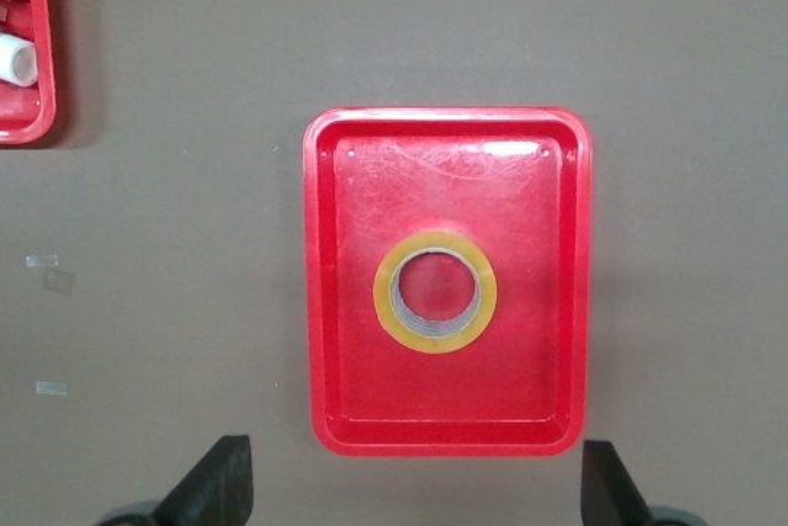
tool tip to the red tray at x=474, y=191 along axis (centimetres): 39
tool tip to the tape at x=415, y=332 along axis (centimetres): 34
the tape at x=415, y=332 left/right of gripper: left
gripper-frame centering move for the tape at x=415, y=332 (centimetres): left: 3 and down: 6
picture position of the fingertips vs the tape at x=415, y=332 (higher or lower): lower
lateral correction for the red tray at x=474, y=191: right
